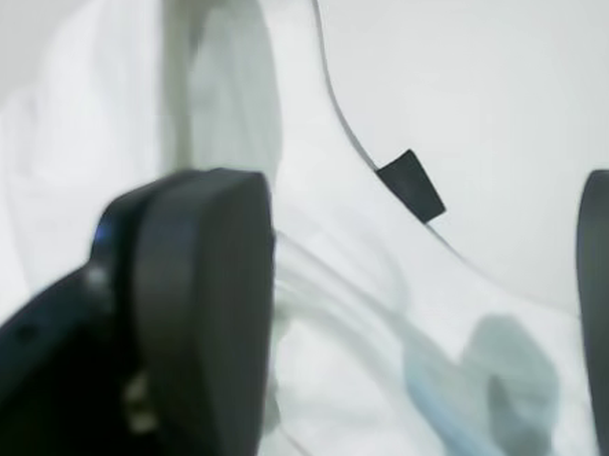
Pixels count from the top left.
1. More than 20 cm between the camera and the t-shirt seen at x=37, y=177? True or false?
True.
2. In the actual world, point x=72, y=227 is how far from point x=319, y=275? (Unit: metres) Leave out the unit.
0.080
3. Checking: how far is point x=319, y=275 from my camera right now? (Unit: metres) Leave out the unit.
0.218
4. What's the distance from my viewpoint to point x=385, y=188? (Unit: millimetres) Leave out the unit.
214
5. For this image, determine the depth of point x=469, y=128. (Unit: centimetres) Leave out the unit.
20.9
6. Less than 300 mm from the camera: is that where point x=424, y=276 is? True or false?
True.
